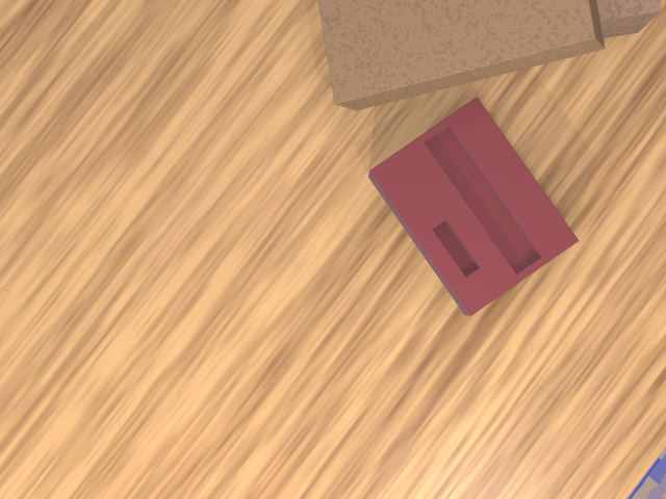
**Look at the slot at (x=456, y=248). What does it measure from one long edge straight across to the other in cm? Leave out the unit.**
1.2

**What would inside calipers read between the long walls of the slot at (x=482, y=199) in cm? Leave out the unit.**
2.1

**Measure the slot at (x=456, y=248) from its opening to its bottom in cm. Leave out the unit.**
0.9

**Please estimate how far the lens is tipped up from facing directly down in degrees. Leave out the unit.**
3

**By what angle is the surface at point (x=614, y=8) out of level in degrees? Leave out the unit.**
0

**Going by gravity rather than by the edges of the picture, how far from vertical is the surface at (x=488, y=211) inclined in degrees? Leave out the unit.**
90

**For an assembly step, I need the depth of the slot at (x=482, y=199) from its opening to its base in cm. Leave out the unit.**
0.8

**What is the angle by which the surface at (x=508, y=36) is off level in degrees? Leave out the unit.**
25

